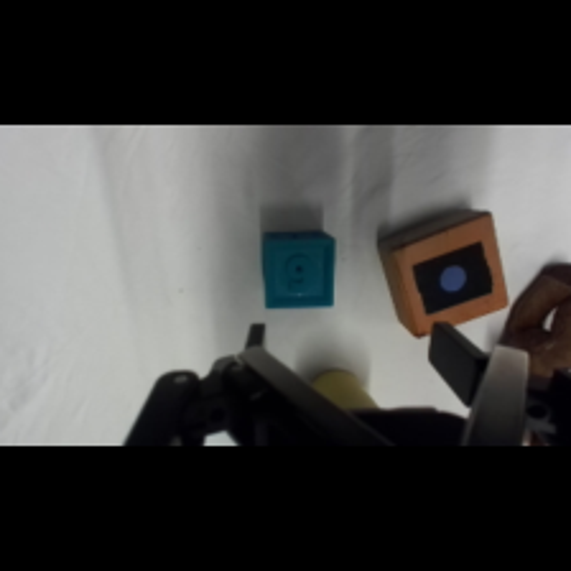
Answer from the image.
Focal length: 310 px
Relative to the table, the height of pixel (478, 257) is 4 cm.
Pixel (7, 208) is 0 cm above the table.
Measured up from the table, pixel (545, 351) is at 5 cm.
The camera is 29 cm above the table.
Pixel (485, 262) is 4 cm above the table.
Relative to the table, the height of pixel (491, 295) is 4 cm.
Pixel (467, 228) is 4 cm above the table.
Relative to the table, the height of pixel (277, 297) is 5 cm.
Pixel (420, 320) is 4 cm above the table.
